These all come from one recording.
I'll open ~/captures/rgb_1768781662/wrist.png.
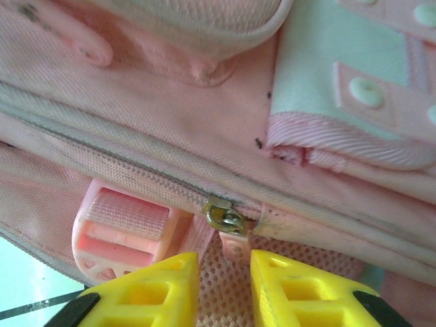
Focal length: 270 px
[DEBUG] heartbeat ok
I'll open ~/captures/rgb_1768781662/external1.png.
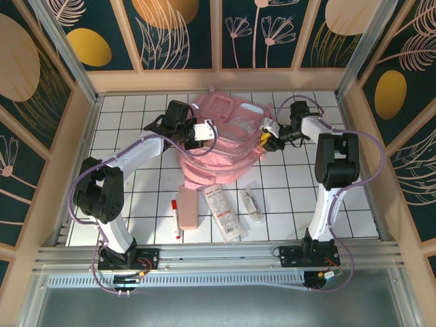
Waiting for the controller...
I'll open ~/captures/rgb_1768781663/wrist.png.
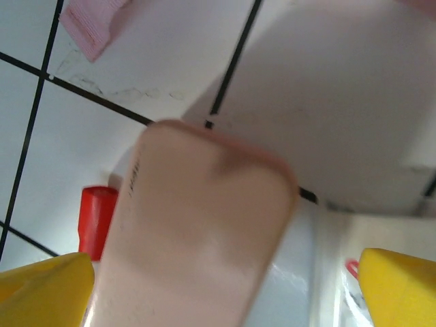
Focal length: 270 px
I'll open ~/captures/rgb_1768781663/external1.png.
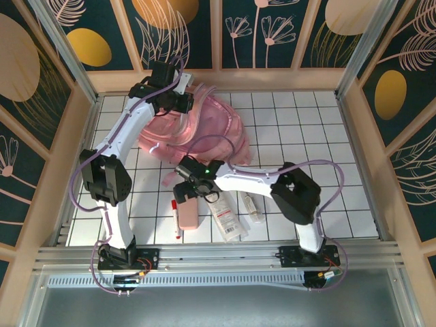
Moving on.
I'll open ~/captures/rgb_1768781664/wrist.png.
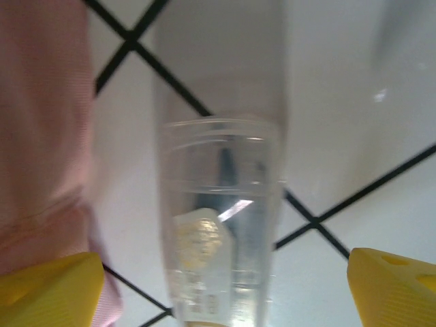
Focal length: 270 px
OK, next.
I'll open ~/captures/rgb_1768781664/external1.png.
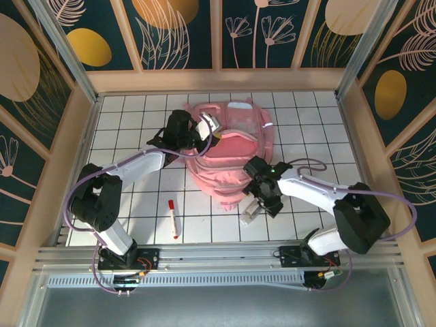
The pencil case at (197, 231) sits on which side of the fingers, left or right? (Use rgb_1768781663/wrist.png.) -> Should be left.
